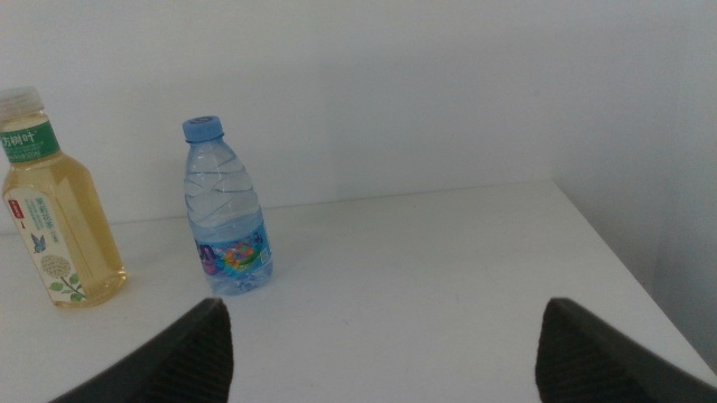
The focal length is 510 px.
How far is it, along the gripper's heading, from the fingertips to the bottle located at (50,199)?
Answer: 12.4 inches.
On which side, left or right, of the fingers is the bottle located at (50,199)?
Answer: Left.
